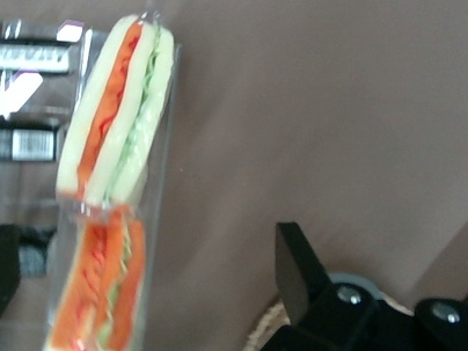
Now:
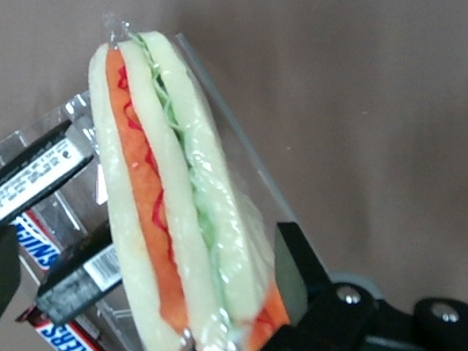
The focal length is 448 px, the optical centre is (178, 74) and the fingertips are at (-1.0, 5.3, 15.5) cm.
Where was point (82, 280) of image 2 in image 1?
[4, 143]
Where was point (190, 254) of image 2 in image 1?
[110, 154]
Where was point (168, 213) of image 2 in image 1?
[111, 128]
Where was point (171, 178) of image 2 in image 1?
[125, 113]
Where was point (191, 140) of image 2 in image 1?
[149, 102]
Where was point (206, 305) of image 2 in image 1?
[102, 182]
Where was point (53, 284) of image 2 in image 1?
out of view
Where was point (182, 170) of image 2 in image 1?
[133, 113]
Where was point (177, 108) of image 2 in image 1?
[153, 81]
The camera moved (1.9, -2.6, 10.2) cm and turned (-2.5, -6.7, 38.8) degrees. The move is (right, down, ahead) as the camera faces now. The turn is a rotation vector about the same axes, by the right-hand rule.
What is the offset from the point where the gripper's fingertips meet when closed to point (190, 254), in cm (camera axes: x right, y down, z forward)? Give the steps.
Match in image 1: (110, 154)
Lens distortion: small
Without the rotation = (110, 154) rotated by (2.5, 6.7, -38.8) degrees = (217, 143)
Disparity in y = 143 - 254 = -111 px
Pixels from centre = 143 - 74 = 69 px
Depth = (focal length * move down - pixels from centre * move ahead) / disparity = (448 * (-2.6) - 69 * 10.2) / (-111) = (-1164.8 - 703.8) / (-111) = -1868.6 / (-111) = 16.8 cm
Right of the camera = (x - centre x) * depth / focal length = (190 - 178) * 16.8 / 448 = 0.5 cm
Down from the camera = (y - centre y) * depth / focal length = (254 - 74) * 16.8 / 448 = 6.8 cm
Offset = (right, down, depth) - fingertips = (0.5, 6.8, 16.8) - (-1.0, 5.3, 15.5) = (1.5, 1.5, 1.3) cm
Would the fingertips close on that exact spot? maybe
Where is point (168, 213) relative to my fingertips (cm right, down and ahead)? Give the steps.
Match in image 1: (111, 128)
Lens distortion: small
Without the rotation = (111, 128) rotated by (2.5, 6.7, -38.8) degrees = (202, 122)
Disparity in y = 122 - 213 = -91 px
Pixels from centre = 122 - 74 = 48 px
Depth = (focal length * move down - pixels from centre * move ahead) / disparity = (448 * (-2.6) - 48 * 10.2) / (-91) = (-1164.8 - 489.6) / (-91) = -1654.4 / (-91) = 18.2 cm
Right of the camera = (x - centre x) * depth / focal length = (168 - 178) * 18.2 / 448 = -0.4 cm
Down from the camera = (y - centre y) * depth / focal length = (213 - 74) * 18.2 / 448 = 5.6 cm
Offset = (right, down, depth) - fingertips = (-0.4, 5.6, 18.2) - (-1.0, 5.3, 15.5) = (0.6, 0.3, 2.7) cm
Would the fingertips close on that exact spot? no
